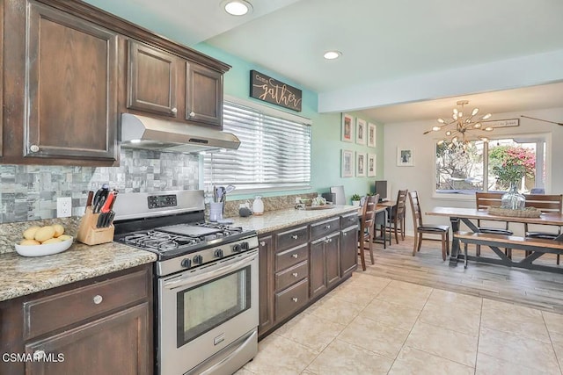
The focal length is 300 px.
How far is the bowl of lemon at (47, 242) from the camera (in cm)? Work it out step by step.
Opposite edges: (14, 245), (73, 239)
Actual size ≈ 29.5 cm
Size in pixels = √((73 − 14)² + (245 − 239)²) = 59 px
Depth = focal length × actual size / size in pixels = 300 × 29.5 / 59 = 150.0 cm
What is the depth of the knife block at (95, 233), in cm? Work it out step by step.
Opposite edges: (91, 206), (91, 245)
Actual size ≈ 22.8 cm
Size in pixels = 245 − 206 = 39 px
Depth = focal length × actual size / size in pixels = 300 × 22.8 / 39 = 175.4 cm
